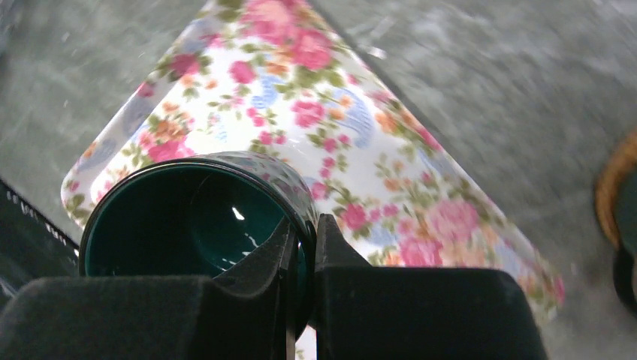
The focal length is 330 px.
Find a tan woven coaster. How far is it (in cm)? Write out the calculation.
Pixel: (622, 161)
Opposite edges: (604, 232), (623, 140)
Size in the image = √((623 - 604)² + (232 - 140)²) = 94 px
True size ≈ 6.1 cm
Depth = focal length × true size / size in the image = 330 × 6.1 / 94 = 21.4 cm
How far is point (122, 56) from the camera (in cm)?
21.9
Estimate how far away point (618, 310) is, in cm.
23.1
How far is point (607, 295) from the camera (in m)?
0.229
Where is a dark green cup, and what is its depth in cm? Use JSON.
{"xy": [197, 208], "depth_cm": 17.3}
